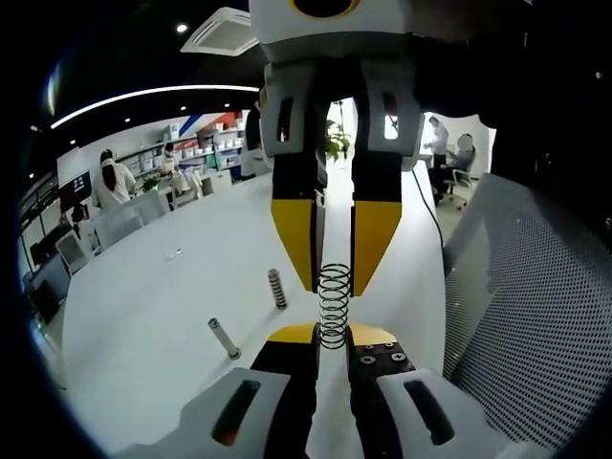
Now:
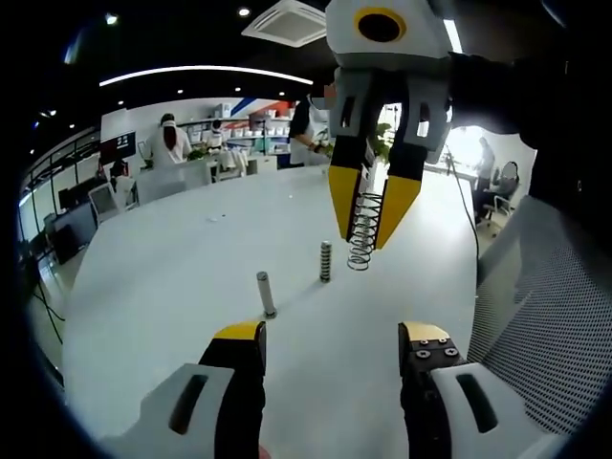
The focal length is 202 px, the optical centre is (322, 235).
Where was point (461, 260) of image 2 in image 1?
[424, 254]
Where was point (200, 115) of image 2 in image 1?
[149, 141]
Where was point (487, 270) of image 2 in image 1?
[453, 258]
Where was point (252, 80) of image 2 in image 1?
[196, 96]
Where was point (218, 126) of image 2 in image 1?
[171, 149]
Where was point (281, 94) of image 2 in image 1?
[226, 105]
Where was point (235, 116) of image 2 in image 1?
[184, 135]
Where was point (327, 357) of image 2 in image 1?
hidden
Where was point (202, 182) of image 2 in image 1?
[158, 213]
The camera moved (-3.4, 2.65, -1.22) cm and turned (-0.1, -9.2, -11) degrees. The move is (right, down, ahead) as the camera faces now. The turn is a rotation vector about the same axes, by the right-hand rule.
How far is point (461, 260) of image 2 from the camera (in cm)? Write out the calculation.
In image 1: (424, 254)
Lens distortion: too large to triangulate
Depth ≈ 32.1 cm
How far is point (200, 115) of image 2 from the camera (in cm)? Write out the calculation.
In image 1: (149, 141)
Lens distortion: too large to triangulate
Depth ≈ 269.9 cm
